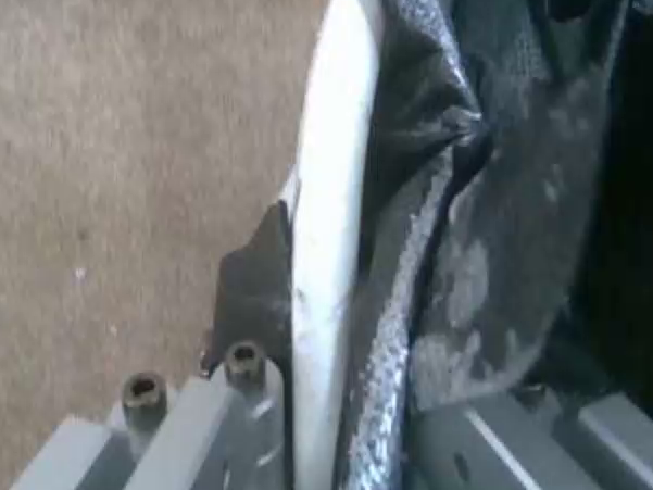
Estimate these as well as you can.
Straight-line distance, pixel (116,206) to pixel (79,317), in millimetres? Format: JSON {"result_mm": 68}
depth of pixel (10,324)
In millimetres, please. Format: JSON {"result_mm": 343}
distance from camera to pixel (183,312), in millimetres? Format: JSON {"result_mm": 376}
